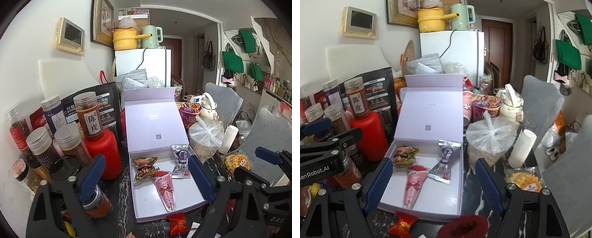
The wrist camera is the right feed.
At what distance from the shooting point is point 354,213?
49 millimetres

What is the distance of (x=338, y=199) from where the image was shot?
0.182ft

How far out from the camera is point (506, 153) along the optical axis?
427 mm

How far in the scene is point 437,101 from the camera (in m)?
0.467

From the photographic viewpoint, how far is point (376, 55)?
58.0 centimetres

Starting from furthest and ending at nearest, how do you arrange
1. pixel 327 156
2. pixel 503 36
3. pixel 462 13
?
1. pixel 503 36
2. pixel 462 13
3. pixel 327 156

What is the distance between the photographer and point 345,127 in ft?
0.903

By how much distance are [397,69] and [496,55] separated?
135.86 inches

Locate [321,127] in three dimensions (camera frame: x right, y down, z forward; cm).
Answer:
(-20.1, 1.1, 14.2)

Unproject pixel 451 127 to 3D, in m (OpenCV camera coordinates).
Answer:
(0.018, 0.026, 0.416)

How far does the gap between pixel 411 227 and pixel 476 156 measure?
256mm

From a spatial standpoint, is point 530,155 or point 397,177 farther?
point 530,155

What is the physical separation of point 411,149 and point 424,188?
0.124 meters

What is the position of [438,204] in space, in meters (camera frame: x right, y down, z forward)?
(-0.015, 0.211, 0.275)

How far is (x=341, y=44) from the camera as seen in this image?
348mm

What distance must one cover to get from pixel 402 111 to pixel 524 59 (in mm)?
3290

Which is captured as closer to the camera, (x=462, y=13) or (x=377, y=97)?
(x=377, y=97)

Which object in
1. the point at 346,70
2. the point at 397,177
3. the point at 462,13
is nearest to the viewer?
the point at 397,177

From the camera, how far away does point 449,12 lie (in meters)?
0.831

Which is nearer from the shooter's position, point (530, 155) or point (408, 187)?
point (408, 187)

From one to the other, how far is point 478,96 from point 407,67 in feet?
1.313

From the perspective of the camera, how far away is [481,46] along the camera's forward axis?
34.78 inches

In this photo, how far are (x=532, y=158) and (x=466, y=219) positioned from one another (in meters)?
0.340
